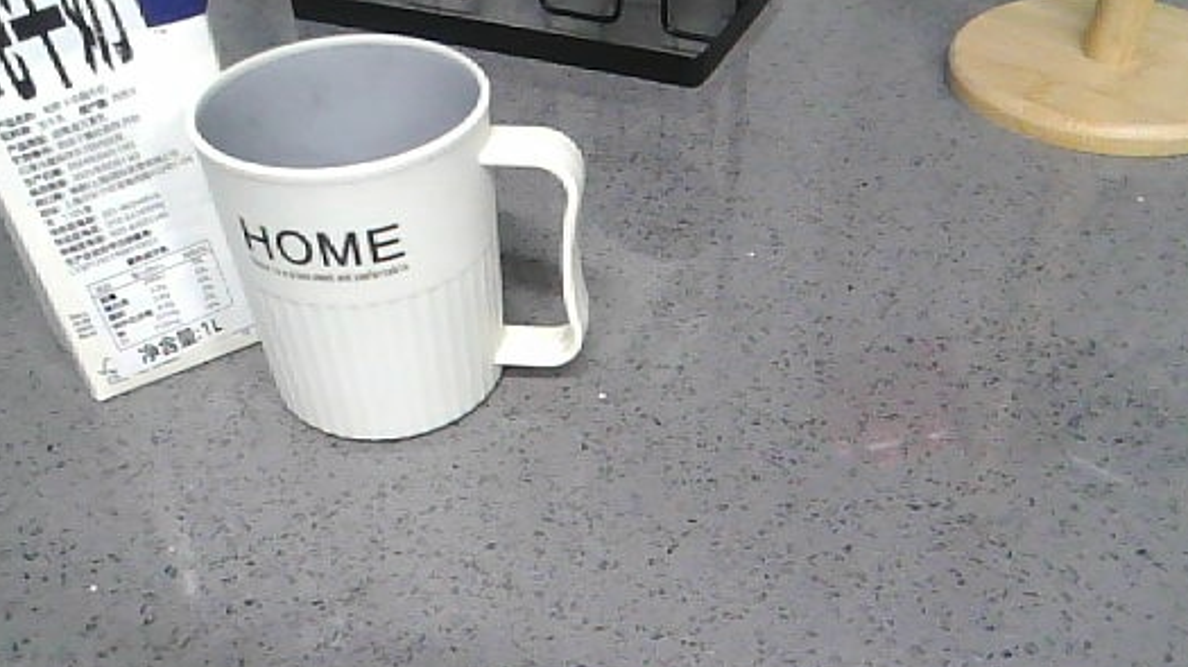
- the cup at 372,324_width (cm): 10
